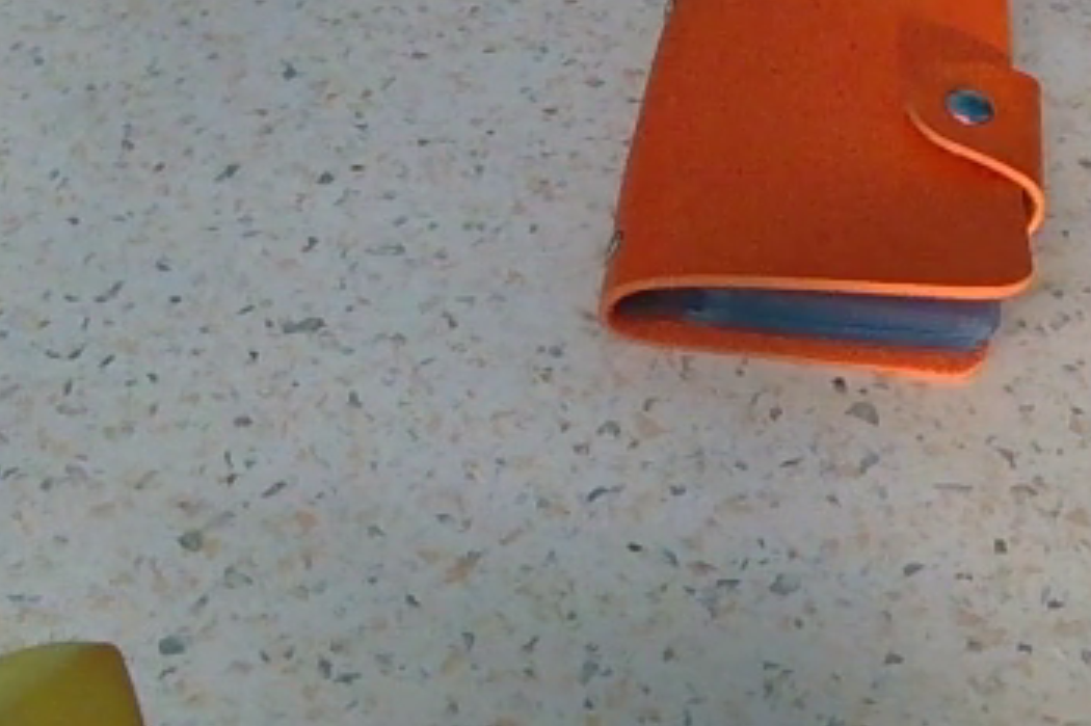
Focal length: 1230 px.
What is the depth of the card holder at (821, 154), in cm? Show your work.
Real size ≈ 8.0 cm
Edges: (636, 123), (1044, 176)
Size in pixels = √((1044 − 636)² + (176 − 123)²) = 411 px
Depth = focal length × real size / size in pixels = 1230 × 8.0 / 411 = 23.9 cm
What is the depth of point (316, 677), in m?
0.179
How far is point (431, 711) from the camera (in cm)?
17.6
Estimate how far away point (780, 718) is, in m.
0.176
